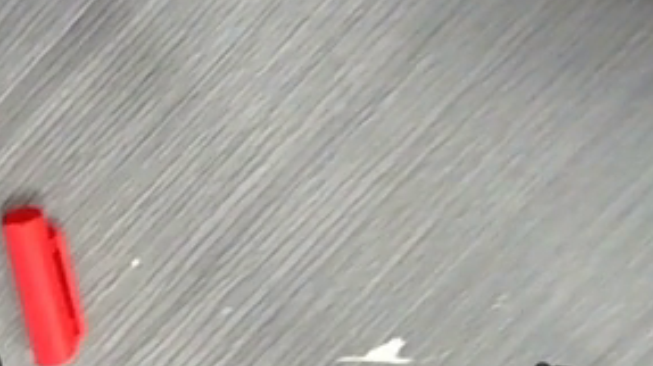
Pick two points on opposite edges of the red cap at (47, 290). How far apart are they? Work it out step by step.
True size ~ 4.2 cm
Opposite edges: (27, 207), (64, 361)
Apparent size = sqrt((64 - 27)**2 + (361 - 207)**2) = 158 px
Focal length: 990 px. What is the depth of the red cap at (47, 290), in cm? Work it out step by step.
Distance = focal length * true size / apparent size = 990 * 4.2 / 158 = 26.3 cm
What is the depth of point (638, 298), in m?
0.32
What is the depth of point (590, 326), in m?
0.32
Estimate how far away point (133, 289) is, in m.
0.27
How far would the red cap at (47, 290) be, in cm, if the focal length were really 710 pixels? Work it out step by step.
Distance = focal length * true size / apparent size = 710 * 4.2 / 158 = 18.9 cm
